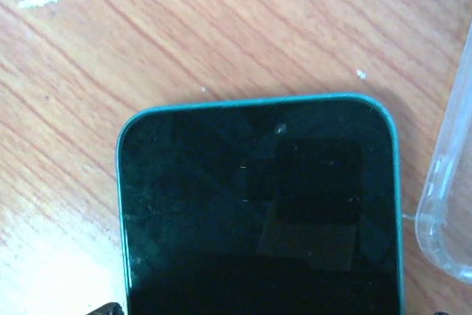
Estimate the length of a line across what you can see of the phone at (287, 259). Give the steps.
True size ≈ 7.0 cm
Opposite edges: (126, 267), (402, 255)
Size in pixels = √((402 − 126)² + (267 − 255)²) = 276 px
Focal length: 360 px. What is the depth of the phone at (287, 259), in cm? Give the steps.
Distance from the camera = focal length × true size / size in pixels = 360 × 7.0 / 276 = 9.1 cm
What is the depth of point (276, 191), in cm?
9.0
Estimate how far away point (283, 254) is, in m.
0.091
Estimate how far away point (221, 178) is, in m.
0.091
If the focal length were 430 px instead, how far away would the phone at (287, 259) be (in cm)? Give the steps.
Distance from the camera = focal length × true size / size in pixels = 430 × 7.0 / 276 = 10.9 cm
